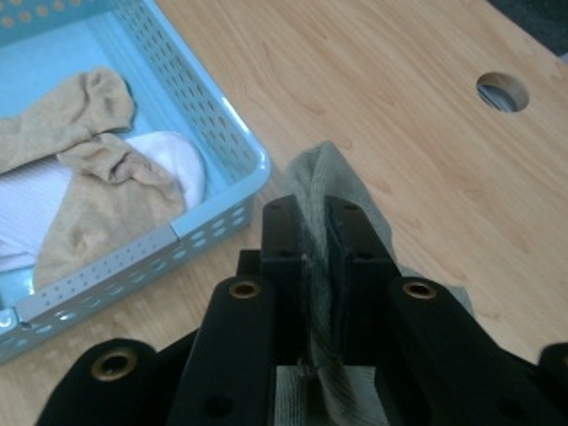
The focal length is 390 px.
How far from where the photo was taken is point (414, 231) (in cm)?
29.8

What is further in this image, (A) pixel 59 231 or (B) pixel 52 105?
(B) pixel 52 105

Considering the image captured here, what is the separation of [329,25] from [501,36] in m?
0.180

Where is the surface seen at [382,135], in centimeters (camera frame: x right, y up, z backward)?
(8.4, 6.6, -33.4)

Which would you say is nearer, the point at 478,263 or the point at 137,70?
the point at 478,263

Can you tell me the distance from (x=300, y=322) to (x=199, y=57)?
333mm

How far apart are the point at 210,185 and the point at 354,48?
20.4cm

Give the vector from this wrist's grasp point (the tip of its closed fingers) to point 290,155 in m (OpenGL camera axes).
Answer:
(0.000, 0.054, -0.205)

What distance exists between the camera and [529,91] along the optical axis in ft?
1.225

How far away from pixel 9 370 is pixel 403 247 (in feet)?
0.904

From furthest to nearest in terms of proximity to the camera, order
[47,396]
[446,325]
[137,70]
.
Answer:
[137,70], [47,396], [446,325]

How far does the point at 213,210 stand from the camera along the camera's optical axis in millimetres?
201

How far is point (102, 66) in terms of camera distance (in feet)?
1.070

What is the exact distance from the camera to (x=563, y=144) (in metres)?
0.349

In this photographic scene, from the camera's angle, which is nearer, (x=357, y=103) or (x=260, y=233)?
(x=260, y=233)

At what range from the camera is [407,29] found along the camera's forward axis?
1.297 ft

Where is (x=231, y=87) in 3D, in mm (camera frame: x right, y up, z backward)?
(-47, 112, -343)

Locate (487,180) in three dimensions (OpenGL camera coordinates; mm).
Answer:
(168, 27, -325)

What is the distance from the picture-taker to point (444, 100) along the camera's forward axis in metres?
0.358

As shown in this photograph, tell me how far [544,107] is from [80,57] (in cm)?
43.0

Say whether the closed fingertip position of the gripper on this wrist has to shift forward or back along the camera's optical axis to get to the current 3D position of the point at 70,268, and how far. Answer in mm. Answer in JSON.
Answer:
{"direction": "forward", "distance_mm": 121}

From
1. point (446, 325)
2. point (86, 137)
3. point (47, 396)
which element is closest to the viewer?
point (446, 325)

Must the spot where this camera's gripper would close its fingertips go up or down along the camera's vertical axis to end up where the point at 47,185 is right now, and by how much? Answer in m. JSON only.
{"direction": "up", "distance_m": 0.026}

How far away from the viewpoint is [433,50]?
0.385 meters

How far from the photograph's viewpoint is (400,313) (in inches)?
2.58

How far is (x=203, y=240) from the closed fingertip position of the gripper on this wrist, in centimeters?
15.4

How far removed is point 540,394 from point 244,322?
0.041m
